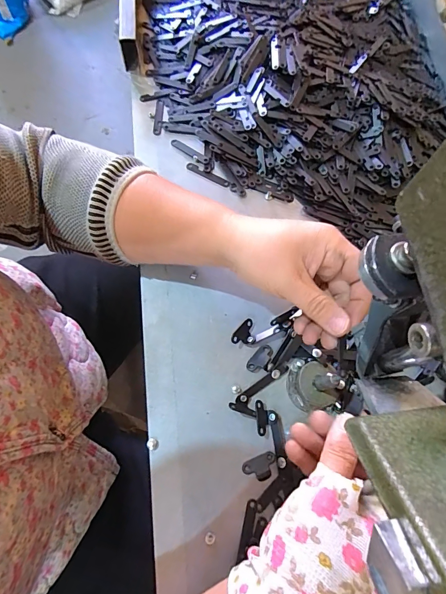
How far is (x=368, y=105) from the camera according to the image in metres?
0.405

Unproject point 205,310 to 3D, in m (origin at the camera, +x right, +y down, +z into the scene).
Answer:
(-0.017, 0.014, 0.341)

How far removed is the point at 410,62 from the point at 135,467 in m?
0.629

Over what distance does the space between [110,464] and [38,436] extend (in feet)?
0.548

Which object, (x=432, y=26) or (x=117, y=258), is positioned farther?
(x=432, y=26)

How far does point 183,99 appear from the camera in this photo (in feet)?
1.389

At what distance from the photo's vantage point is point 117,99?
1530 mm

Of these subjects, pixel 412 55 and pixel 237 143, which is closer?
pixel 237 143

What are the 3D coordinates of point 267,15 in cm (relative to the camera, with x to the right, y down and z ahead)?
(5.8, -36.2, 45.3)

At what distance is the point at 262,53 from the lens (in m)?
0.428

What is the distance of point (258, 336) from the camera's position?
1.082 ft

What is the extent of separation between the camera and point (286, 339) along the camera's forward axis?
32.8 cm

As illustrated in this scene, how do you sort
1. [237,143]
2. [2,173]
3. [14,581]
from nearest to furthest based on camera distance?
[14,581]
[2,173]
[237,143]

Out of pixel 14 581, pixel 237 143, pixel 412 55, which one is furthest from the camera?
pixel 412 55

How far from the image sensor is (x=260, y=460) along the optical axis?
0.296 meters

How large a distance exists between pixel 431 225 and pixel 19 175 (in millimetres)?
312

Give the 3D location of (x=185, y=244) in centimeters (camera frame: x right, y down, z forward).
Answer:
(-3.1, -4.3, 29.0)

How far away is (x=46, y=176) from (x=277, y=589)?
13.04 inches

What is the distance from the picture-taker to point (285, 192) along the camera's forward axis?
385mm

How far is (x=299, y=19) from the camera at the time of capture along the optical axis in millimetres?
453

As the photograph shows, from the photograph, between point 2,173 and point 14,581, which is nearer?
point 14,581

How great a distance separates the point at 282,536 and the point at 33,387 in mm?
209

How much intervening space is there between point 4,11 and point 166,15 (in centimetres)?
152.2
